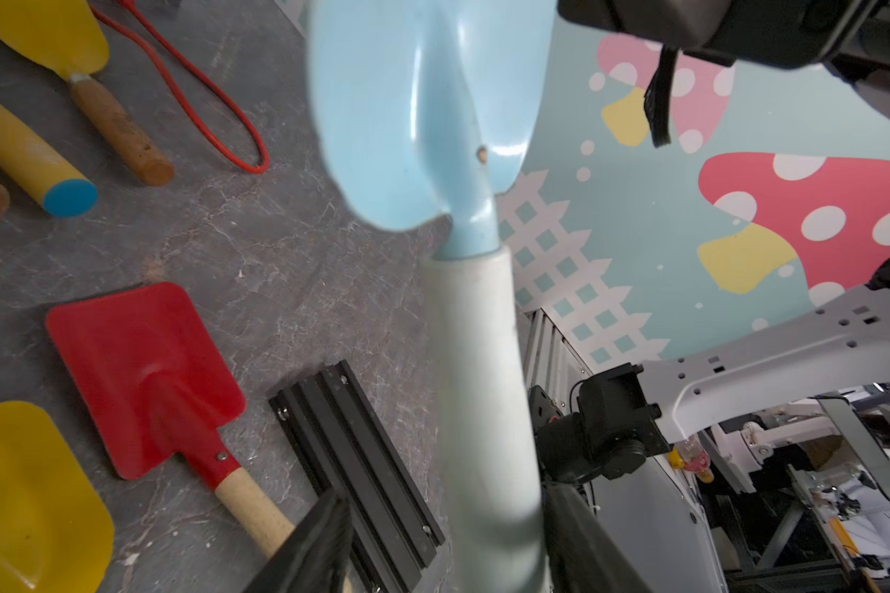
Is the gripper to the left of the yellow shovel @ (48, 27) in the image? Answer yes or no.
no
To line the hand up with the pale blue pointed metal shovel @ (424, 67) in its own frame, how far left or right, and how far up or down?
0.3 cm left; 9.4 cm up
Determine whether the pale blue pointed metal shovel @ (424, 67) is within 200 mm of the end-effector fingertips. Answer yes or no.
yes
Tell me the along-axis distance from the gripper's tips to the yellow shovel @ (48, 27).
24.9 cm
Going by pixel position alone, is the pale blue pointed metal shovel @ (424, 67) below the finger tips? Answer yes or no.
no
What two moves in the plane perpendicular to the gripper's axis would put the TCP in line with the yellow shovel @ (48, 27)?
27.9 cm left; 13.8 cm up
